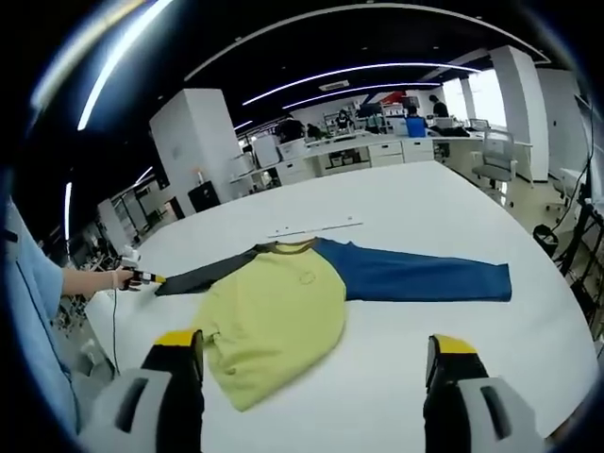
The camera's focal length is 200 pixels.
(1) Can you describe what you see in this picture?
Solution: A yellow-green top with one blue sleeve and one dark sleeve lies on a white table in an office-like room, with a person at the left holding a device near the end of the dark sleeve.
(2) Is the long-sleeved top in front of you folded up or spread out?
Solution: It is spread out, with its sleeves stretched out to either side.
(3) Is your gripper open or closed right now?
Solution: Your gripper is open, with its two fingers wide apart.
(4) camera to point (222, 108) distance pls
Use mm. Leave out the unit.
Solution: 2584
